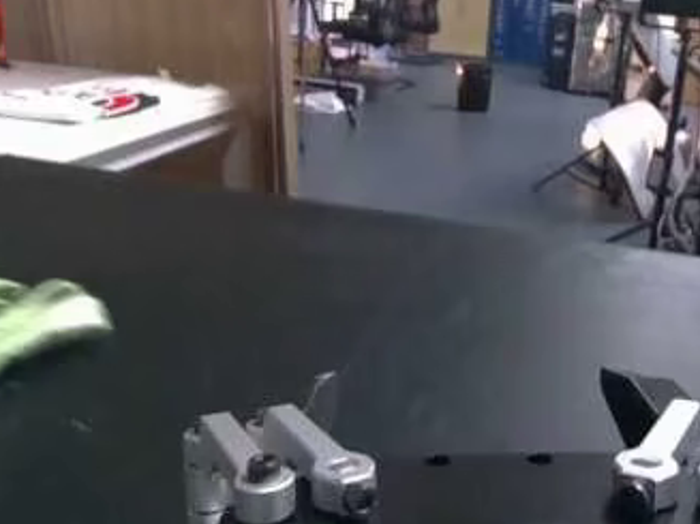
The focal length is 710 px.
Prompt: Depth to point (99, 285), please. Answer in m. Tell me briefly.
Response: Relative to the camera, point (99, 285) sits at a depth of 0.538 m.

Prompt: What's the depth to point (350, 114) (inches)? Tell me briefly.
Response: In camera coordinates, point (350, 114) has a depth of 187.1 in.

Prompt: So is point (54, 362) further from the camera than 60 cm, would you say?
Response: no

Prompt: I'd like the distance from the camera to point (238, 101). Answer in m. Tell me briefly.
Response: The camera sees point (238, 101) at a depth of 1.272 m.

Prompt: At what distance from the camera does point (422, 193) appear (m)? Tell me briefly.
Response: The z-distance from the camera to point (422, 193) is 3.273 m.

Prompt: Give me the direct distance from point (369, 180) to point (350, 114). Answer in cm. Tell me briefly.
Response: Point (369, 180) and point (350, 114) are 144.8 cm apart.

